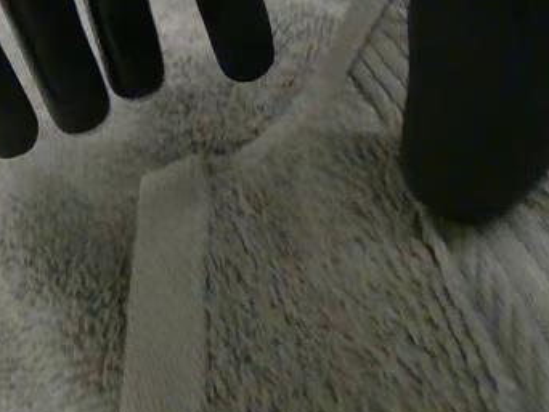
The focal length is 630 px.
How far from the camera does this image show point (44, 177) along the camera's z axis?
7.90 inches

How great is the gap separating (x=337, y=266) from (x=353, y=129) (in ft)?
0.141

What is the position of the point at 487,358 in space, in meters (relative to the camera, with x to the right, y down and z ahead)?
(0.041, 0.030, 0.131)

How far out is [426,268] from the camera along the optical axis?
147 millimetres

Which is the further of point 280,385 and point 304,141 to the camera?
point 304,141

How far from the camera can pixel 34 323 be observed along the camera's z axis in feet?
0.550

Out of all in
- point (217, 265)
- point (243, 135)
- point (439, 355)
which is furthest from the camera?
point (243, 135)

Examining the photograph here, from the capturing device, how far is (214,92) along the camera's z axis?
20.1 centimetres

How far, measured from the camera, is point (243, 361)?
0.143 metres

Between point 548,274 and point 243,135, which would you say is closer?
point 548,274

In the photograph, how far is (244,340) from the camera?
146 millimetres

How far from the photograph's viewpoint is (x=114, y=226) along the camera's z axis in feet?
0.594

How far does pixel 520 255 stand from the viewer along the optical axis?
0.470ft

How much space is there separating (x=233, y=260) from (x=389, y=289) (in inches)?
1.50

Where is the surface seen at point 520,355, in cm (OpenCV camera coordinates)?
(4.7, 2.9, 13.0)

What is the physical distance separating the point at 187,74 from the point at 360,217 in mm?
86
